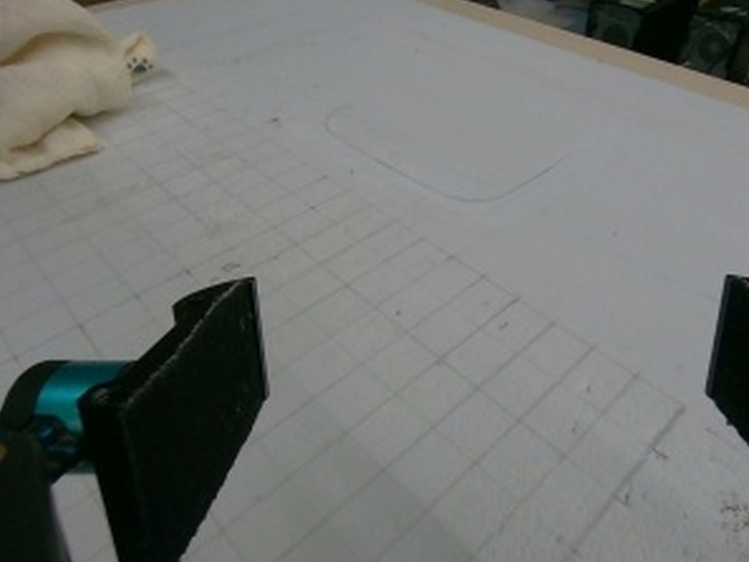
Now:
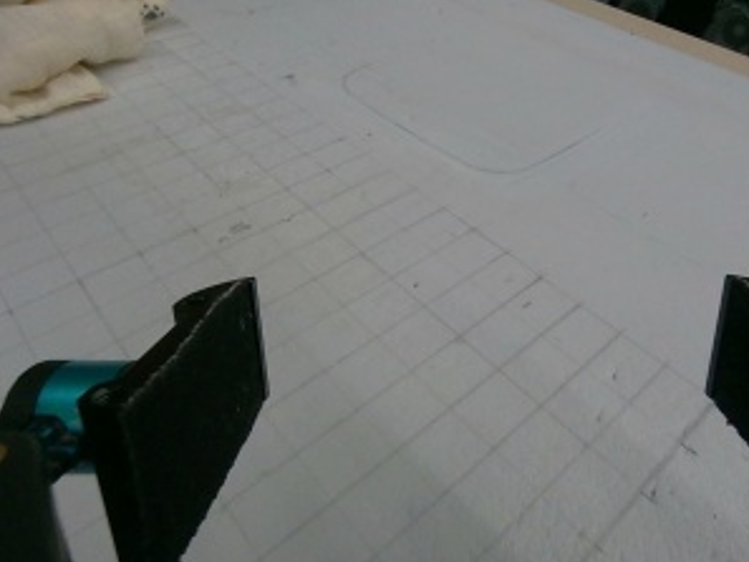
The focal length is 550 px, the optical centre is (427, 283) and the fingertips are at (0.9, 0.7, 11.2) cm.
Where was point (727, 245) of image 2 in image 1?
[694, 259]
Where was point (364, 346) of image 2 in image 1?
[350, 373]
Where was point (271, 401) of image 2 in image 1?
[264, 426]
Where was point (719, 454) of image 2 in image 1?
[689, 458]
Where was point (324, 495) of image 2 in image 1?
[315, 515]
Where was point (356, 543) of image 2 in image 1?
[347, 559]
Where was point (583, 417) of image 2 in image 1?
[559, 429]
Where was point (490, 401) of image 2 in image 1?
[471, 419]
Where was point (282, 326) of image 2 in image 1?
[273, 358]
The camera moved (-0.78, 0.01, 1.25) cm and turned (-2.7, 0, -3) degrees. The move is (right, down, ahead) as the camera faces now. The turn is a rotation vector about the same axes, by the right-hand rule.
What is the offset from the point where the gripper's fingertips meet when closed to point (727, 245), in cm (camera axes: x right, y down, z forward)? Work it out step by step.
In image 1: (694, 259)
Lens distortion: small
Without the rotation = (694, 259) rotated by (2.7, 0, 3) degrees = (696, 247)
Shift in x = 696 − 727 = -31 px
Pixels from centre = 696 − 427 = 269 px
Depth = (focal length × move right − pixels from centre × move ahead) / shift = (550 × (-0.78) − 269 × 1.25) / (-31) = (-429 − 336.25) / (-31) = -765.25 / (-31) = 24.7 cm
Right of the camera = (x − centre x) × depth / focal length = (727 − 427) × 24.7 / 550 = 13.5 cm
Down from the camera = (y − centre y) × depth / focal length = (245 − 283) × 24.7 / 550 = -1.7 cm
From the fingertips = (right, down, depth) − fingertips = (13.5, -1.7, 24.7) − (0.9, 0.7, 11.2) = (12.6, -2.4, 13.5) cm
Between the fingers? no
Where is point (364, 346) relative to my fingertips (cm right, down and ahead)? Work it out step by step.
In image 1: (350, 373)
Lens distortion: small
Without the rotation = (350, 373) rotated by (2.7, 0, 3) degrees = (347, 342)
Shift in x = 347 − 364 = -17 px
Pixels from centre = 347 − 427 = -80 px
Depth = (focal length × move right − pixels from centre × move ahead) / shift = (550 × (-0.78) − (-80) × 1.25) / (-17) = (-429 − (-100)) / (-17) = -329 / (-17) = 19.4 cm
Right of the camera = (x − centre x) × depth / focal length = (364 − 427) × 19.4 / 550 = -2.2 cm
Down from the camera = (y − centre y) × depth / focal length = (346 − 283) × 19.4 / 550 = 2.2 cm
From the fingertips = (right, down, depth) − fingertips = (-2.2, 2.2, 19.4) − (0.9, 0.7, 11.2) = (-3.1, 1.5, 8.2) cm
Between the fingers? no
